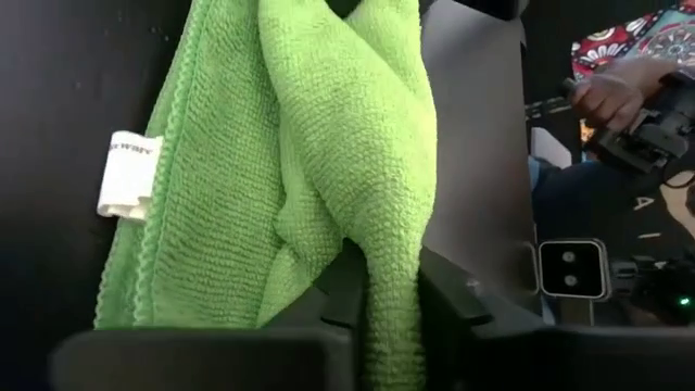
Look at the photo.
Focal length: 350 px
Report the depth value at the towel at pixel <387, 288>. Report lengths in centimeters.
8.3 centimeters
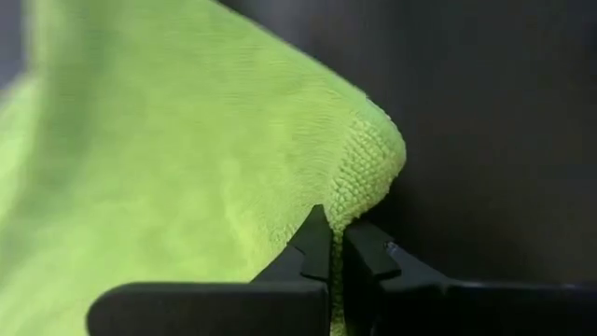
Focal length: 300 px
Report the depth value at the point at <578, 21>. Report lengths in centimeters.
14.9 centimeters
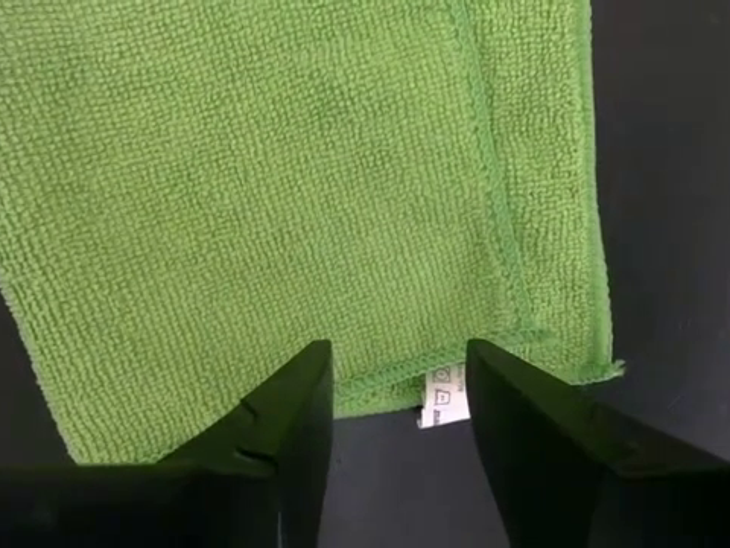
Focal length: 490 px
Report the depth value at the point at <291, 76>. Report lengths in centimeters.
12.8 centimeters
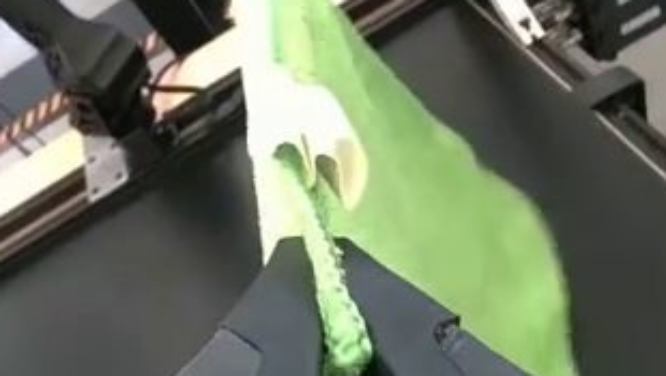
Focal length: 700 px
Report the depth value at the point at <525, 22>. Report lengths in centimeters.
63.7 centimeters
